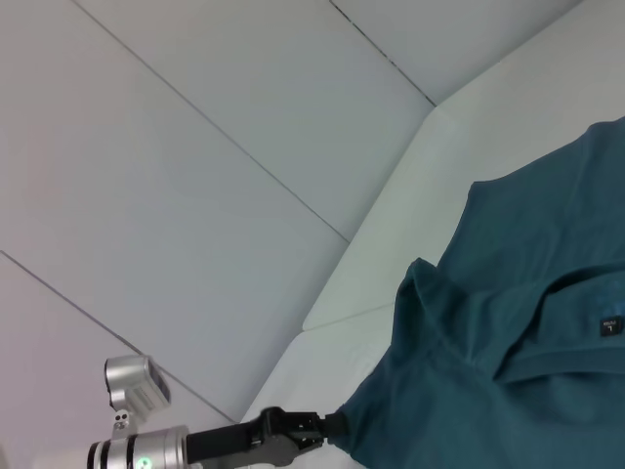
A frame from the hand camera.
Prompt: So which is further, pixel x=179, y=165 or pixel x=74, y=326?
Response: Pixel x=179, y=165

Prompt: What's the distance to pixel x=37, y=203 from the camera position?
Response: 862 millimetres

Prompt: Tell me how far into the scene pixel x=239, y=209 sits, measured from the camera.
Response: 1012 millimetres

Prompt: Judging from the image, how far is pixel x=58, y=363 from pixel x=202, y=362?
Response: 205 millimetres

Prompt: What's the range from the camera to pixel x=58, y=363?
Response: 828 millimetres

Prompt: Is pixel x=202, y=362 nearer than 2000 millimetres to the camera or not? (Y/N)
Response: Y

